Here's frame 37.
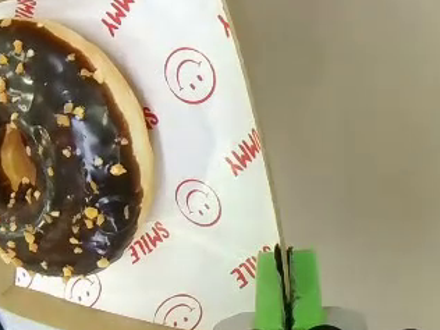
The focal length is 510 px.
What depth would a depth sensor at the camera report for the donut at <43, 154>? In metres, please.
Approximately 0.148 m.
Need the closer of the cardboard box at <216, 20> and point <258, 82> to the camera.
The cardboard box at <216, 20>.
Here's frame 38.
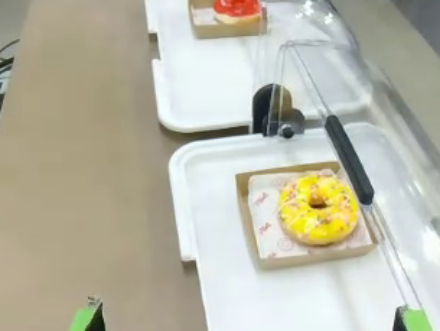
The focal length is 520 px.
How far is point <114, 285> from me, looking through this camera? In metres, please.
Approximately 0.558 m.
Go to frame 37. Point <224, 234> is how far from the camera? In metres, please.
Approximately 0.168 m.
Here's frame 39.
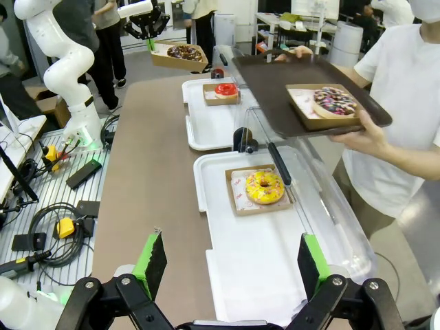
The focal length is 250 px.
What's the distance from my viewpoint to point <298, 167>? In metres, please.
Approximately 0.419 m.
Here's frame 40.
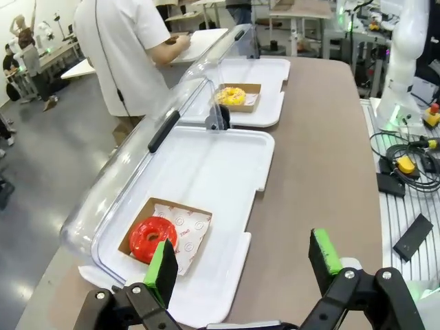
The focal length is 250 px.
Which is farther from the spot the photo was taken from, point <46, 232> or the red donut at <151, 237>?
Point <46, 232>.
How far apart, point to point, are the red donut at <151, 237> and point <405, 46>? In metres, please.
Approximately 0.914 m.
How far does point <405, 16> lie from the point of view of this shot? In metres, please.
Approximately 0.512 m.
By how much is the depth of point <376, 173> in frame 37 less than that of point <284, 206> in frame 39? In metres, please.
0.128 m.
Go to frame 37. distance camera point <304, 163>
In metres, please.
Approximately 0.439 m.
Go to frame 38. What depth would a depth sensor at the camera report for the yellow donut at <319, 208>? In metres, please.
Approximately 0.591 m.
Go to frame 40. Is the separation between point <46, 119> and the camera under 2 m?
No.
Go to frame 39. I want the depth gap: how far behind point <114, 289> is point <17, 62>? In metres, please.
Approximately 2.944 m.
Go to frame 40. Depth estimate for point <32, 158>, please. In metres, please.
Approximately 2.393 m.
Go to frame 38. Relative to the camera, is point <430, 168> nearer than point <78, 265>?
Yes.
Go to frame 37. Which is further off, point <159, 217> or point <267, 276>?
Point <159, 217>.
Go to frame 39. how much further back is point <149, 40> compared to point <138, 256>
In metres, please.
Approximately 0.084 m.
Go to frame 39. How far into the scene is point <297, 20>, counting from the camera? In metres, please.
Approximately 2.490 m.
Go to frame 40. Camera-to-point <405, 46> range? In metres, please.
Approximately 0.582 m.
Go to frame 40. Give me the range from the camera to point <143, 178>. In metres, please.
Approximately 0.577 m.
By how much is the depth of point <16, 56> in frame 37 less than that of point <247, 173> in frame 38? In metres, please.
0.486 m.
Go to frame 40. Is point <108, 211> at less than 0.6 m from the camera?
Yes.
